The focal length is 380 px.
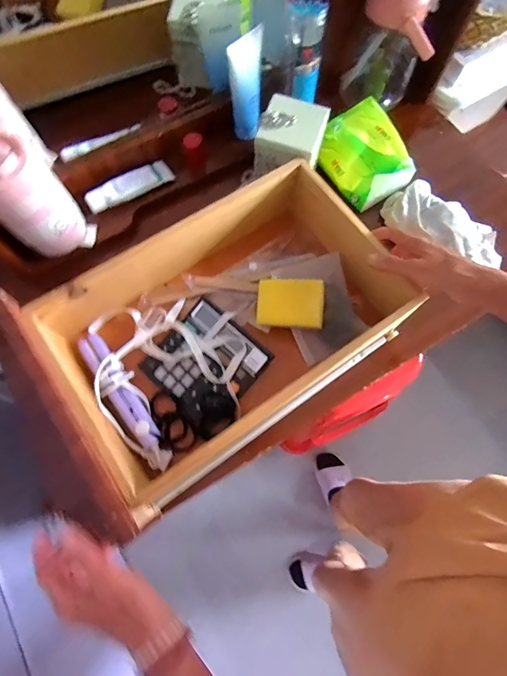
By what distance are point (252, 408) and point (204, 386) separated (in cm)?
7.2

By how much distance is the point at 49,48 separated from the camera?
59.5 cm

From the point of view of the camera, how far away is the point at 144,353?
0.497 m

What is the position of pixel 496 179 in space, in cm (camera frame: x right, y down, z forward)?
(38.8, -25.4, 60.3)

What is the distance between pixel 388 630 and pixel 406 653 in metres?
0.038

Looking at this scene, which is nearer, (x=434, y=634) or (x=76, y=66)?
(x=434, y=634)

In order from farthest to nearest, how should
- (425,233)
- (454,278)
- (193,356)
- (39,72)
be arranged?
(39,72) > (425,233) > (193,356) > (454,278)

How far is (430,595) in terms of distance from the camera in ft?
1.064

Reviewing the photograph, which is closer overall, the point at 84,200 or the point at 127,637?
the point at 127,637

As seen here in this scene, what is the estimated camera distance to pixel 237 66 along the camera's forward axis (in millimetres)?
492

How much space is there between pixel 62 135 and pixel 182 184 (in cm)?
27.5

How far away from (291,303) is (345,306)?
0.079m

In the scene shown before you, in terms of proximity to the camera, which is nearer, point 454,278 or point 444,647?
point 444,647

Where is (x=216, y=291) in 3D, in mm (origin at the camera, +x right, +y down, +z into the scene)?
(-51, -64, 523)

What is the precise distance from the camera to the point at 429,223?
0.536 m

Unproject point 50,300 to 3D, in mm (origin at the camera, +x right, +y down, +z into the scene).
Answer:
(-231, -42, 430)

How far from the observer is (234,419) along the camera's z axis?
18.70 inches

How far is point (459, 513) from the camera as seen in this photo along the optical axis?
39.5 cm

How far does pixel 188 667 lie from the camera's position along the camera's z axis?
28.6cm

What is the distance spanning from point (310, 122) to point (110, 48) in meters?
0.385

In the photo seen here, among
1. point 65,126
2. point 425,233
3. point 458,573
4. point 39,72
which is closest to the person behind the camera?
point 458,573

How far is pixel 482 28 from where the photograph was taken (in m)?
0.595

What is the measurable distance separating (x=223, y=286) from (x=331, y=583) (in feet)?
1.764
